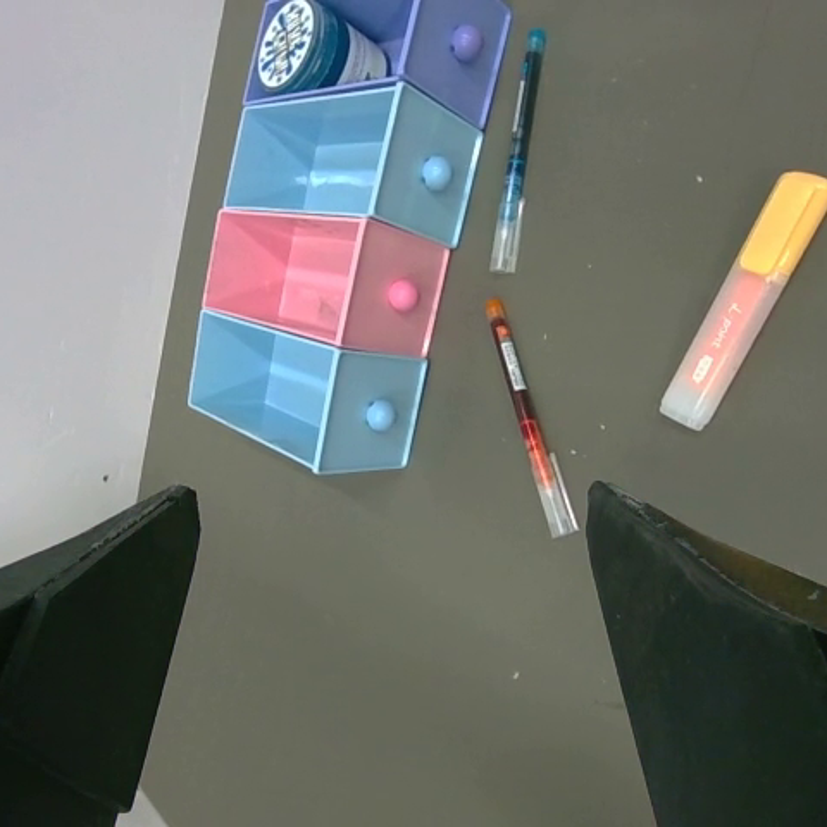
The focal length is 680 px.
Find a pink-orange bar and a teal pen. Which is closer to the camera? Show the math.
Pink-orange bar: at (748, 297), depth ≈ 29.4 cm
Teal pen: at (514, 164), depth ≈ 39.1 cm
Comparison: 29.4 < 39.1
Closer to the camera: pink-orange bar
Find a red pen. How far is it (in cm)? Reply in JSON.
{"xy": [522, 414], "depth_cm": 37.7}
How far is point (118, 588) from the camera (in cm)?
10.8
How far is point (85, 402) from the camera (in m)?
0.652
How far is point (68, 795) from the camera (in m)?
0.092
